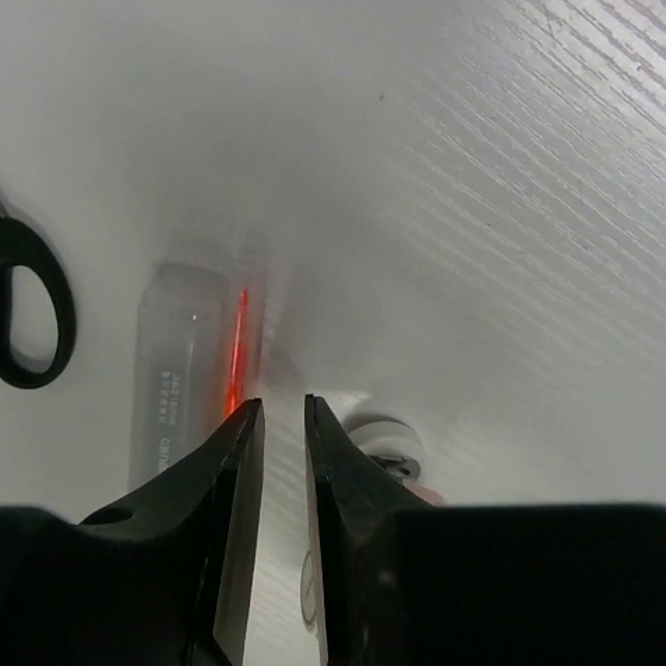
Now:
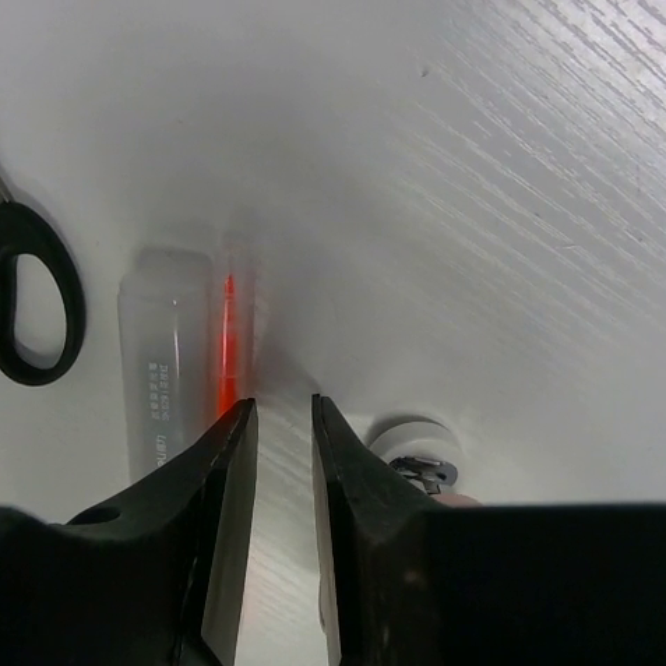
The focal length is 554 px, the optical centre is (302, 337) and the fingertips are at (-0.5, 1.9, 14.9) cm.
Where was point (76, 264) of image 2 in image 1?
[68, 276]
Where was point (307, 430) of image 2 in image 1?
[290, 430]
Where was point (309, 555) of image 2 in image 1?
[293, 553]
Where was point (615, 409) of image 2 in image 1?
[569, 409]
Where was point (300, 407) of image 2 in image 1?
[290, 406]
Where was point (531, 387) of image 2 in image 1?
[491, 388]
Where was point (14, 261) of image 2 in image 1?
[9, 273]
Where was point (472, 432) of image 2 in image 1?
[439, 431]
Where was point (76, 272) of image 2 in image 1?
[67, 283]
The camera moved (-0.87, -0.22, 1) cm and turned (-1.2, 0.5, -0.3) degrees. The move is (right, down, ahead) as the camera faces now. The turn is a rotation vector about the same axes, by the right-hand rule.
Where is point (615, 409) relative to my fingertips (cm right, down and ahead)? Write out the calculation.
Same point in image 1: (569, 409)
Lens distortion: small
Without the rotation = (569, 409) rotated by (1.2, -0.5, 0.3) degrees = (562, 398)
Disparity in x = 562 - 615 = -53 px
Pixels from centre = 562 - 302 = 260 px
Depth = (focal length * move right - pixels from centre * move ahead) / disparity = (554 * (-0.87) - 260 * 1) / (-53) = (-481.98 - 260) / (-53) = -741.98 / (-53) = 14.0 cm
Right of the camera = (x - centre x) * depth / focal length = (615 - 302) * 14.0 / 554 = 7.9 cm
Down from the camera = (y - centre y) * depth / focal length = (409 - 337) * 14.0 / 554 = 1.8 cm
Offset = (right, down, depth) - fingertips = (7.9, 1.8, 14.0) - (-0.5, 1.9, 14.9) = (8.4, -0.1, -0.9) cm
Would closing now pinch that exact spot? no
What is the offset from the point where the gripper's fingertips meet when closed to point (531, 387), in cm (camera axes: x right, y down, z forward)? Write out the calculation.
Same point in image 1: (491, 388)
Lens distortion: small
Without the rotation = (491, 388) rotated by (1.2, -0.5, 0.3) degrees = (485, 377)
Disparity in x = 485 - 531 = -46 px
Pixels from centre = 485 - 302 = 183 px
Depth = (focal length * move right - pixels from centre * move ahead) / disparity = (554 * (-0.87) - 183 * 1) / (-46) = (-481.98 - 183) / (-46) = -664.98 / (-46) = 14.5 cm
Right of the camera = (x - centre x) * depth / focal length = (531 - 302) * 14.5 / 554 = 6.0 cm
Down from the camera = (y - centre y) * depth / focal length = (387 - 337) * 14.5 / 554 = 1.3 cm
Offset = (right, down, depth) - fingertips = (6.0, 1.3, 14.5) - (-0.5, 1.9, 14.9) = (6.5, -0.6, -0.4) cm
Would closing now pinch that exact spot? no
